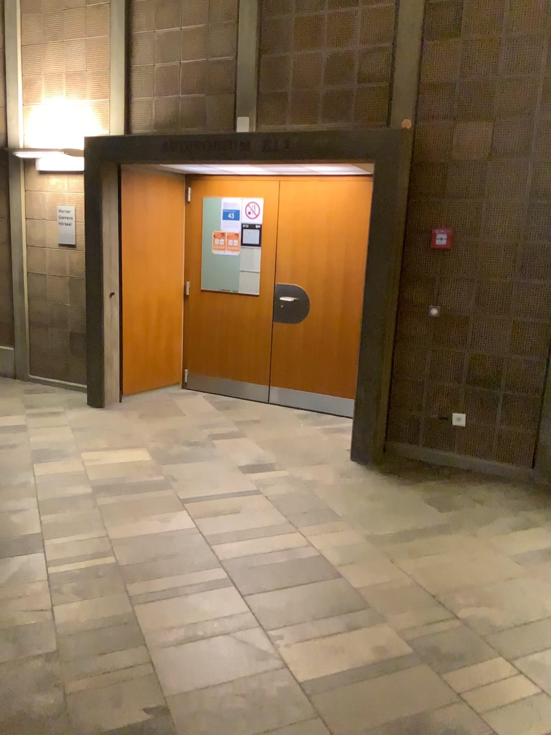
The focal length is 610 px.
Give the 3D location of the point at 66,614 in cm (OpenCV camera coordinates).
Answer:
(-83, 101, 241)

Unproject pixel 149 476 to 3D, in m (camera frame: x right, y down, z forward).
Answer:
(-0.79, 0.74, 3.84)

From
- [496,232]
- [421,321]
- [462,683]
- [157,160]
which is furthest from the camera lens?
[157,160]

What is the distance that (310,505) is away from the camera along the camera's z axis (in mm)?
3568

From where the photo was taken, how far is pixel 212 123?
4.81 m

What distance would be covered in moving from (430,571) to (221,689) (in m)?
1.25

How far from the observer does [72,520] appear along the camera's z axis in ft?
10.5

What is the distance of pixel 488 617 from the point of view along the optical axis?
2.57 metres

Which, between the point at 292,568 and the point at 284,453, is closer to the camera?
the point at 292,568

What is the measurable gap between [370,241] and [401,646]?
2582mm

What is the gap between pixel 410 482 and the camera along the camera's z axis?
13.2 feet

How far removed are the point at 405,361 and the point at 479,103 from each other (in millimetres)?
1789

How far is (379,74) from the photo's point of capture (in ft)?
13.8

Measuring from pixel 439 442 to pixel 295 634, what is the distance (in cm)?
238

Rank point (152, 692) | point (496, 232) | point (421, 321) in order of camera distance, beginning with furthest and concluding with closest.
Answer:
point (421, 321)
point (496, 232)
point (152, 692)

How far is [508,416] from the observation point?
4.18 metres

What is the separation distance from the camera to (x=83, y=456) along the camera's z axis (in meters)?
4.09

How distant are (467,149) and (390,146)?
52 cm

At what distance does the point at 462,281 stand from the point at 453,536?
178cm

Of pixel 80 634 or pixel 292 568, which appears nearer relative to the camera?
pixel 80 634

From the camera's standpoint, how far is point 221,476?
3.93 metres

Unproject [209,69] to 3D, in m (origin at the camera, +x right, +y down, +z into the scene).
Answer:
(-0.50, -2.26, 4.73)

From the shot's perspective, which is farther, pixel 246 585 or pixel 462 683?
pixel 246 585
